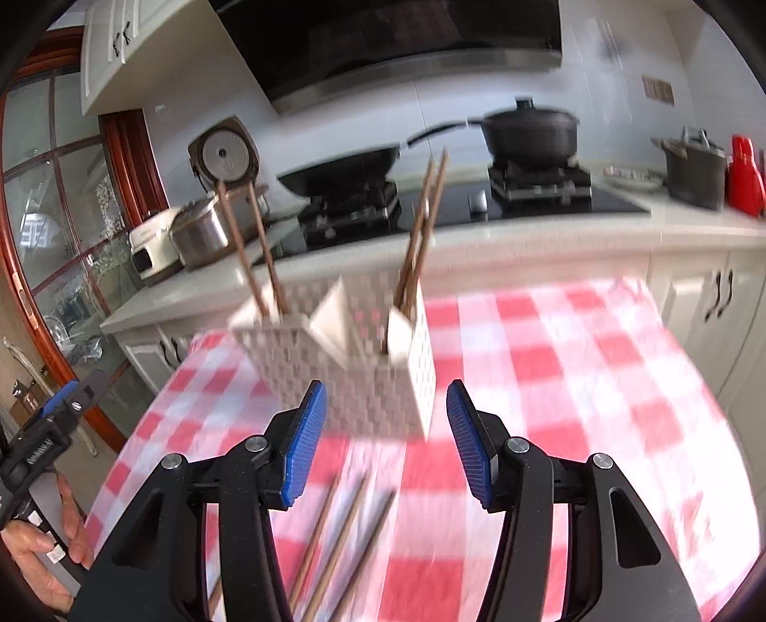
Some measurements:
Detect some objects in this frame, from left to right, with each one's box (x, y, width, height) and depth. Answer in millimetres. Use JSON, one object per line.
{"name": "white rice cooker", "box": [129, 207, 53, 79], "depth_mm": 759}
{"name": "gray cooking pot", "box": [169, 190, 89, 79], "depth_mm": 678}
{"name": "white woven basket", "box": [229, 270, 207, 168], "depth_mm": 242}
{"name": "brown wooden chopstick", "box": [248, 180, 43, 134], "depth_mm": 280}
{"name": "black gas stove", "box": [272, 166, 378, 93], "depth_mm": 607}
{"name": "black frying pan", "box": [278, 122, 188, 76], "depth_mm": 568}
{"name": "brown wooden chopstick", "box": [393, 157, 41, 154], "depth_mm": 234}
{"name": "black pot with lid", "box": [468, 98, 111, 70], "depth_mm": 454}

